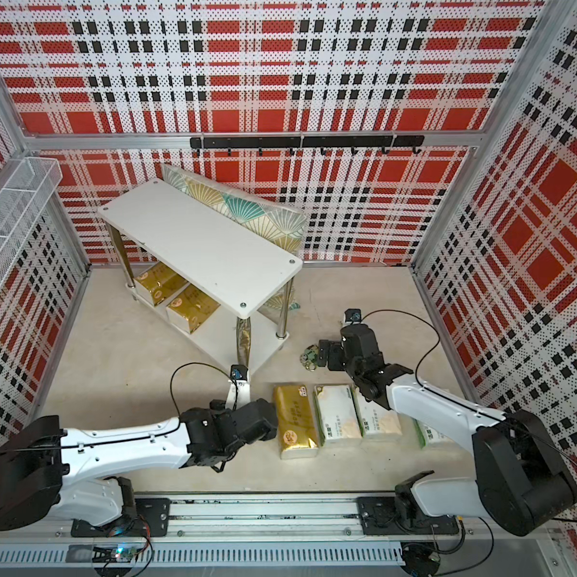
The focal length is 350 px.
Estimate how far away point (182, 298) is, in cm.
96.1
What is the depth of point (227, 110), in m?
0.873
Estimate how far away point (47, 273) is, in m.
1.058
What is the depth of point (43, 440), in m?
0.433
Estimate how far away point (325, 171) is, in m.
1.020
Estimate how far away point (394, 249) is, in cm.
124.3
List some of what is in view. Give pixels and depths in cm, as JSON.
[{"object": "green sloth figure keychain", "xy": [309, 358], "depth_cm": 98.6}, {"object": "white two-tier shelf", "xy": [219, 285], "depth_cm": 71.9}, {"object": "fan pattern cushion", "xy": [286, 230], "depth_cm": 81.1}]
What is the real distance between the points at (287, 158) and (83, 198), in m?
0.624
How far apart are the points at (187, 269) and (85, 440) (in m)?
0.389
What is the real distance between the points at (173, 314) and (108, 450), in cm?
50.7
